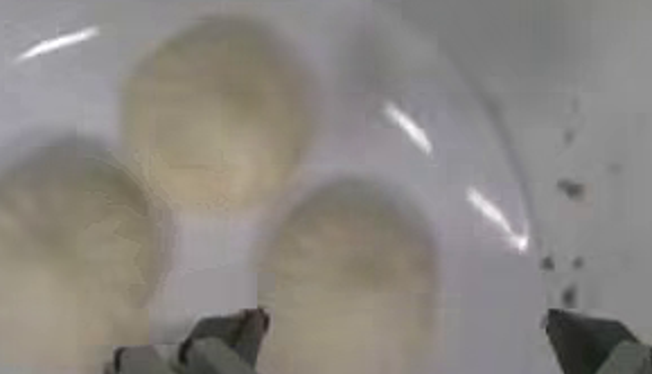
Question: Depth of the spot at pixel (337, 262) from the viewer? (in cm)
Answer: 33.2 cm

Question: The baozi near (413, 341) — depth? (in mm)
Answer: 332 mm

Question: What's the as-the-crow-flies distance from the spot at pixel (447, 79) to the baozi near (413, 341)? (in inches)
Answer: 4.7 in

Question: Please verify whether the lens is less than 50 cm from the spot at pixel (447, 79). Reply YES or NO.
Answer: YES

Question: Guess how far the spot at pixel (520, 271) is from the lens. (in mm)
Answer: 339 mm

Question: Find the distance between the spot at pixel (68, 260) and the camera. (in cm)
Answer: 31.0 cm

